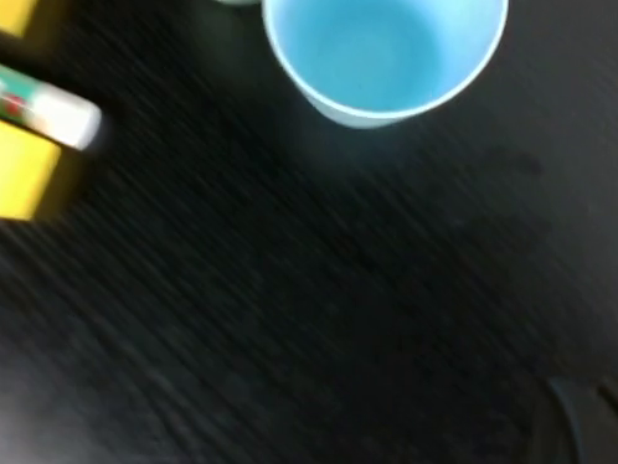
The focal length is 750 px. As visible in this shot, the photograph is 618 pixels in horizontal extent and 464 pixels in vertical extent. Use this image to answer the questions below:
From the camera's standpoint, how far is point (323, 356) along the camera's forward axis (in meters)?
0.321

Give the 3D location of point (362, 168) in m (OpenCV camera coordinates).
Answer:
(0.023, -0.028, 0.322)

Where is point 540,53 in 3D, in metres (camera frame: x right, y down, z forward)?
(0.099, -0.077, 0.326)

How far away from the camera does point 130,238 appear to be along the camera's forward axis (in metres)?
0.317

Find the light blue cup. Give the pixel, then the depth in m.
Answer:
(386, 17), 0.319 m

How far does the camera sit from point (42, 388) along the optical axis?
31.7 centimetres

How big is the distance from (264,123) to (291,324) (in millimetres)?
87

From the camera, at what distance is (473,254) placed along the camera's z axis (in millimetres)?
323

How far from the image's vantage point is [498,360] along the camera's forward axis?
1.061ft

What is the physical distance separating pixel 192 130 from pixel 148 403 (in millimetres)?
118

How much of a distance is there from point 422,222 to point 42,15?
185 mm

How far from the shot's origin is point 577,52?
32.7 cm

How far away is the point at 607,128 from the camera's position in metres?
0.326

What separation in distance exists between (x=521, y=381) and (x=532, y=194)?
80 millimetres

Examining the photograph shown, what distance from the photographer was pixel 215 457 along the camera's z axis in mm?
320
